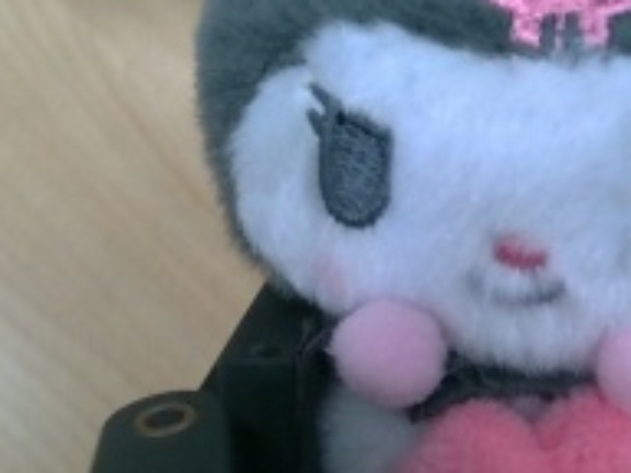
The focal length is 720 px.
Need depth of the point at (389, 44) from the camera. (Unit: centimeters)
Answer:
6.7 centimeters
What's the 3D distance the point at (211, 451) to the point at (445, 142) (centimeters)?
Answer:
3.5 centimeters
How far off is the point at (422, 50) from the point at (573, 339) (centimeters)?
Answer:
3.2 centimeters
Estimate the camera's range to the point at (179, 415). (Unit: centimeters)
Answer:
7.4 centimeters
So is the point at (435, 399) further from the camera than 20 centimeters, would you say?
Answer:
no
